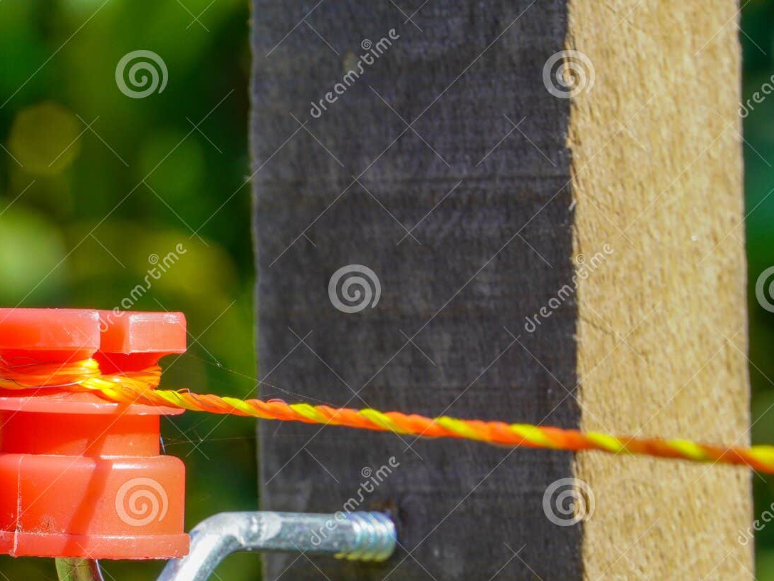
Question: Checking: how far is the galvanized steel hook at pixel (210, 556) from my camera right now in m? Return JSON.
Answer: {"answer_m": 0.32}

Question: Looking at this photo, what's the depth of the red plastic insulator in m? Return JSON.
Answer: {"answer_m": 0.31}

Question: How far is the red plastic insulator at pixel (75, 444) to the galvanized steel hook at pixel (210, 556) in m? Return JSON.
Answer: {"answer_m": 0.03}

